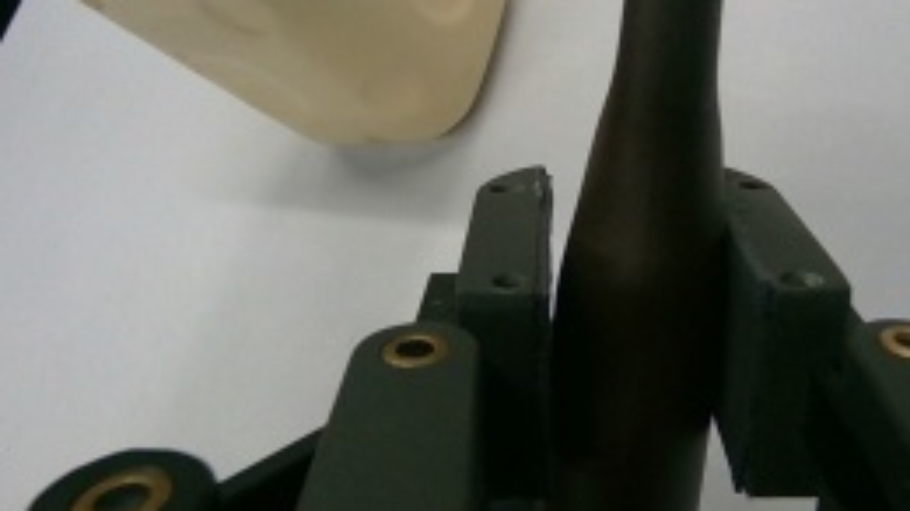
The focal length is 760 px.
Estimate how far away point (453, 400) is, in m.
0.068
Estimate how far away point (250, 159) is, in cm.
31.3
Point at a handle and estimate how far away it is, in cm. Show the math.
Location: (649, 264)
Edges: (569, 243), (726, 256)
Span in pixels = √((726 - 569)² + (256 - 243)²) = 158 px
True span ≈ 1.8 cm
Depth = focal length · true span / span in pixels = 760 · 1.8 / 158 = 8.7 cm
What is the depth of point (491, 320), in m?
0.080
